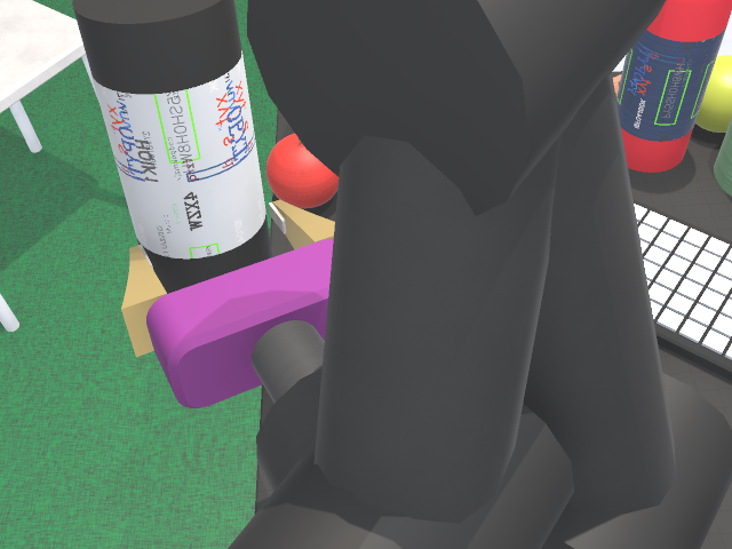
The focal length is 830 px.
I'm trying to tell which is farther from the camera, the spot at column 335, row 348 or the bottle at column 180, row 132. The bottle at column 180, row 132.
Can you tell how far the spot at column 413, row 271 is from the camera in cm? 28.6 cm.
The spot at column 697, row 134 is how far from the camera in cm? 84.0 cm.
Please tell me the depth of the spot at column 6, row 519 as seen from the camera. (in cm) 139.6 cm.
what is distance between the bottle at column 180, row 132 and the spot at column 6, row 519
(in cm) 116.5 cm.
